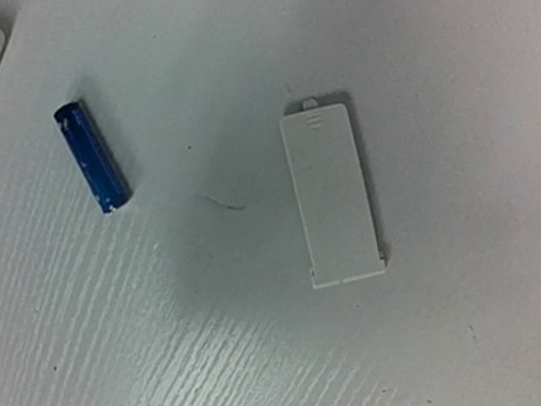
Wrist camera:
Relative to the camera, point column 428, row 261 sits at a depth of 17.5 centimeters.
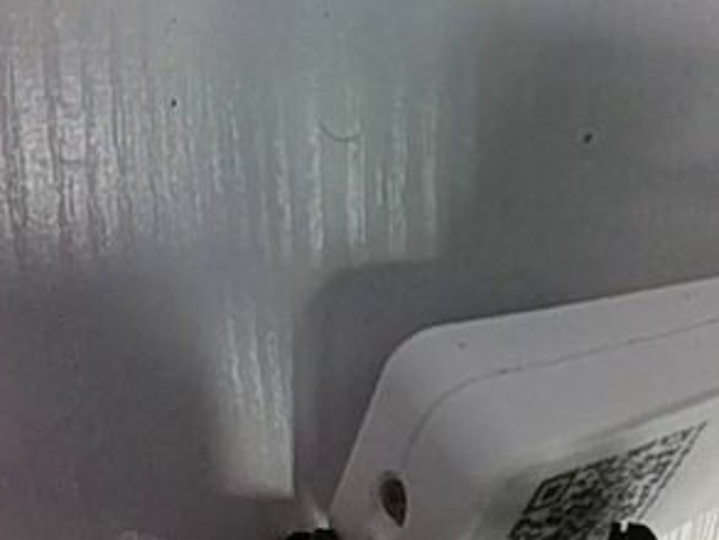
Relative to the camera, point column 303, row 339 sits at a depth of 9.3 centimeters.
